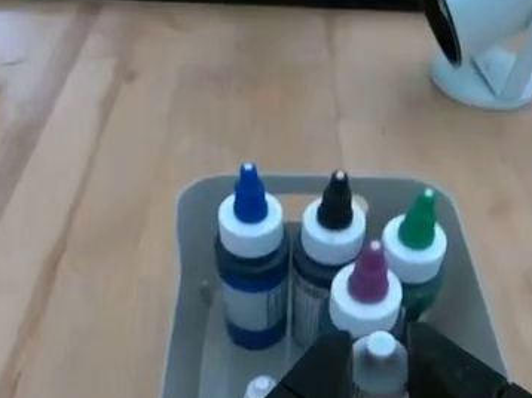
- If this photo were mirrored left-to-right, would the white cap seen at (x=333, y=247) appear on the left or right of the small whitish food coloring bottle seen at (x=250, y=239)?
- left
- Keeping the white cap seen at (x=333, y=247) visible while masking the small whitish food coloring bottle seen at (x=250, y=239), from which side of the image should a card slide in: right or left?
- left
